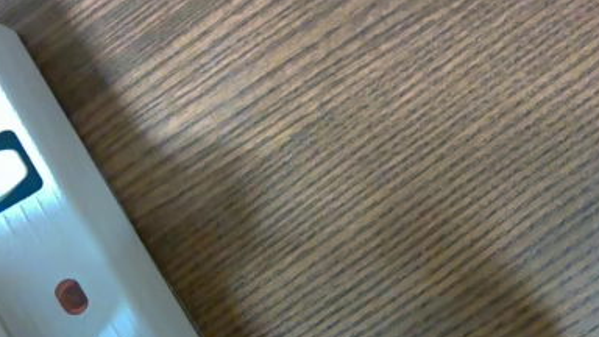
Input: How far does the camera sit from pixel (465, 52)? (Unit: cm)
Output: That's 11.1 cm.
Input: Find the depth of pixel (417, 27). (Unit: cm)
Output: It's about 11.4 cm away.
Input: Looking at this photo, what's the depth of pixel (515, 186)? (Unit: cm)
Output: The camera is 10.6 cm from pixel (515, 186).
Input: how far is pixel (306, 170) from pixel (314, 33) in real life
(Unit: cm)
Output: Somewhere around 3.2 cm.
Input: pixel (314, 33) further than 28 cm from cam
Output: no
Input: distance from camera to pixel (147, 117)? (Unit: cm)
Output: Roughly 13.0 cm from the viewpoint.
